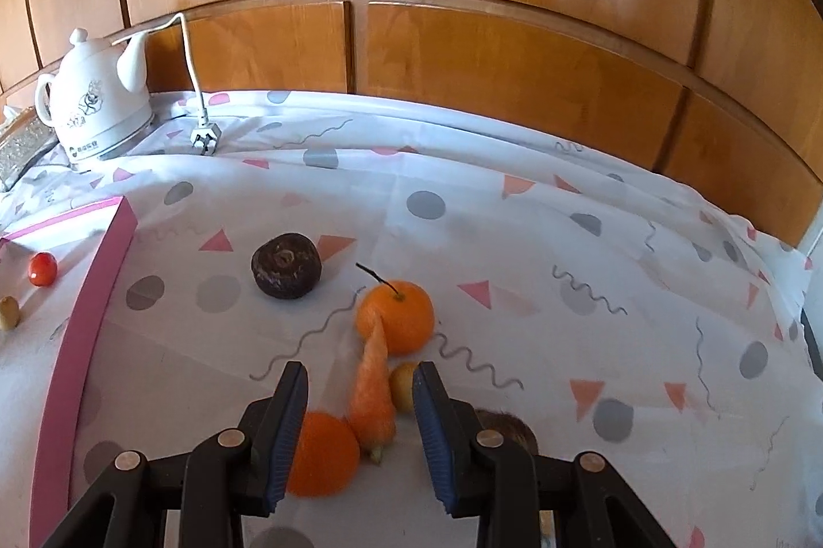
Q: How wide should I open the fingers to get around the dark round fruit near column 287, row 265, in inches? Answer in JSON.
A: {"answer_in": 1.6}
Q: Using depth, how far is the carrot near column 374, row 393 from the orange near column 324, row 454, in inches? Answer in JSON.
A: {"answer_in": 1.4}
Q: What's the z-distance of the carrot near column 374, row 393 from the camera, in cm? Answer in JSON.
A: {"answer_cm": 14.7}
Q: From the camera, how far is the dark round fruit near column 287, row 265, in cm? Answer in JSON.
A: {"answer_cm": 20.0}
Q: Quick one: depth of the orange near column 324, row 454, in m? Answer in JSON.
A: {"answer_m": 0.123}
